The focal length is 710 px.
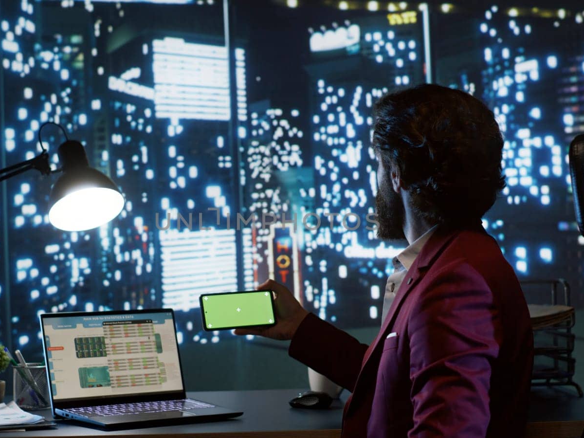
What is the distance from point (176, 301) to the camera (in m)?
3.57

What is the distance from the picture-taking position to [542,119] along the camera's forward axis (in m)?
3.88

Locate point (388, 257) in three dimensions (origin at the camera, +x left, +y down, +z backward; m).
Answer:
(-0.50, 0.20, -3.74)

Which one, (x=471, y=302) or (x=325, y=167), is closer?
(x=471, y=302)

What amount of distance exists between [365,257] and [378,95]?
861mm

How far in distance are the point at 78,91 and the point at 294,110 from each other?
1077mm

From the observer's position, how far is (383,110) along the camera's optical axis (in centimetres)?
119

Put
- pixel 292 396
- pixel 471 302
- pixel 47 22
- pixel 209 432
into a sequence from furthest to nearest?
pixel 47 22 > pixel 292 396 > pixel 209 432 > pixel 471 302

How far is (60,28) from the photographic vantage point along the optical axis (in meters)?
3.46

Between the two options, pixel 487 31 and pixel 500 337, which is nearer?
pixel 500 337

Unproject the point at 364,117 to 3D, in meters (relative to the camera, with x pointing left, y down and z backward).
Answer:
(-0.38, -0.54, -3.76)

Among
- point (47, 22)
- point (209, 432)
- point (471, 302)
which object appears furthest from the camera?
point (47, 22)

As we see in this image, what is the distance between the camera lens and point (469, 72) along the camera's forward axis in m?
3.83

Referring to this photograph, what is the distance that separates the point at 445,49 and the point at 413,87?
2.84m

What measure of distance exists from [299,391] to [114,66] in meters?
2.16

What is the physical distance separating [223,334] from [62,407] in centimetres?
194

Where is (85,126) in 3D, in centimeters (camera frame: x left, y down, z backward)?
(100, -45, -343)

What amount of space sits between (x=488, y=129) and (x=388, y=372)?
0.40 meters

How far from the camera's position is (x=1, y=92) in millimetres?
3321

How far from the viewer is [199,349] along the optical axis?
3.58 m

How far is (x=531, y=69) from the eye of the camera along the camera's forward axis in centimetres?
389

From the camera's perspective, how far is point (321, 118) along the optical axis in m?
3.71

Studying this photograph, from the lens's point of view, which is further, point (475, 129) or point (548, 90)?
point (548, 90)
